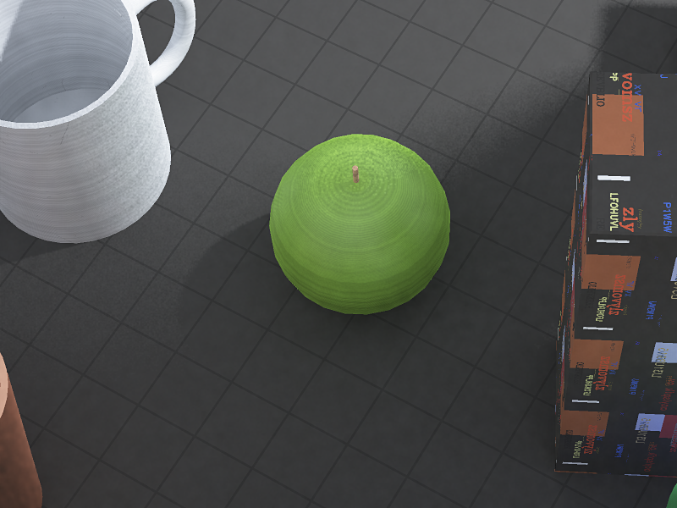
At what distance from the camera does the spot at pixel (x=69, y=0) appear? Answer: approx. 31.4 inches
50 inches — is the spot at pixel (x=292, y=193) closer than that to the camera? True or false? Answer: true
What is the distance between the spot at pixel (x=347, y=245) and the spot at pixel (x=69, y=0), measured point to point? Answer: approx. 7.2 inches
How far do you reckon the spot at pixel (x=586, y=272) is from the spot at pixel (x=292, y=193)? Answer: approx. 7.6 inches
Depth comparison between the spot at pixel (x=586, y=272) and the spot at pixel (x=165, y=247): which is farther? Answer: the spot at pixel (x=165, y=247)
